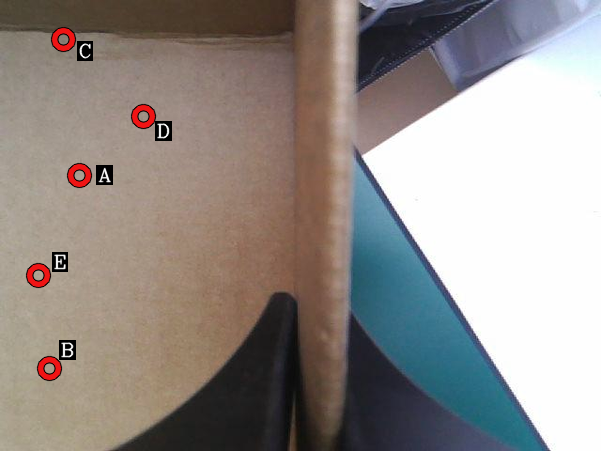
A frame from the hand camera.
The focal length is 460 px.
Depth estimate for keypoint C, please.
Along the camera's viewing axis, keypoint C is 0.167 m out.
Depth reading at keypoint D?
In camera coordinates, keypoint D has a depth of 0.168 m.
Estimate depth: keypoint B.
The camera's distance to keypoint B comes out to 0.176 m.
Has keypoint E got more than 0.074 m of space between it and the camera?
Yes
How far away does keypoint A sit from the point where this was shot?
From the lens, keypoint A is about 0.170 m away.
